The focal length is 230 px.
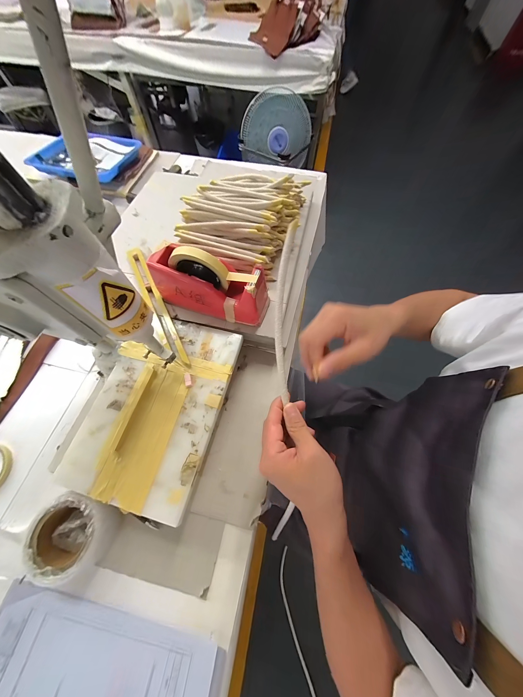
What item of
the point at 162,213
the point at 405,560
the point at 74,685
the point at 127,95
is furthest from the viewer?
the point at 127,95

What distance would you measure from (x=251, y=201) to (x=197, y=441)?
0.43 meters

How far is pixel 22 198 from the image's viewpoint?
0.470 feet

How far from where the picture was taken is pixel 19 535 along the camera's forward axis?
0.35 meters

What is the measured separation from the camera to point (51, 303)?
0.601 ft

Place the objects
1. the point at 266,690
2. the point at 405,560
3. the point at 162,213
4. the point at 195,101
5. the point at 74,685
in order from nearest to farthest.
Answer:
the point at 405,560 < the point at 74,685 < the point at 162,213 < the point at 266,690 < the point at 195,101

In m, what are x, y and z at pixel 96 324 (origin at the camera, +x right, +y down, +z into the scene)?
(-0.163, -0.024, 0.225)

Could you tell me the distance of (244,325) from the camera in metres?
0.43

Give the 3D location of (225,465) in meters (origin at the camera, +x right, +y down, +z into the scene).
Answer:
(-0.060, 0.196, 0.381)

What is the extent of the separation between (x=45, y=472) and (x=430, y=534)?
1.797 feet

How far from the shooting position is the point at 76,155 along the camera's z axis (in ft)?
0.62

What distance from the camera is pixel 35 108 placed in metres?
1.50

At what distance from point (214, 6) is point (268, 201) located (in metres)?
1.99

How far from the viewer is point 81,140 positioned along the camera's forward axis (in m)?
0.18

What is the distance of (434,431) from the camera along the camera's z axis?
26.0 cm

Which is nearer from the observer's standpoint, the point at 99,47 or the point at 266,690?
the point at 266,690

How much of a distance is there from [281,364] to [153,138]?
6.966 feet

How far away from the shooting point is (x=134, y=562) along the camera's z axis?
0.33 m

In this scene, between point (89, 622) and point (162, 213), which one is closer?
point (89, 622)

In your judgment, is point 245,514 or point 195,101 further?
point 195,101

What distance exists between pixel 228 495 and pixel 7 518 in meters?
0.34

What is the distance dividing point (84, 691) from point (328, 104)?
2264 mm

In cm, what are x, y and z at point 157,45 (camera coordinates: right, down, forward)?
(-54.0, -157.4, 118.2)
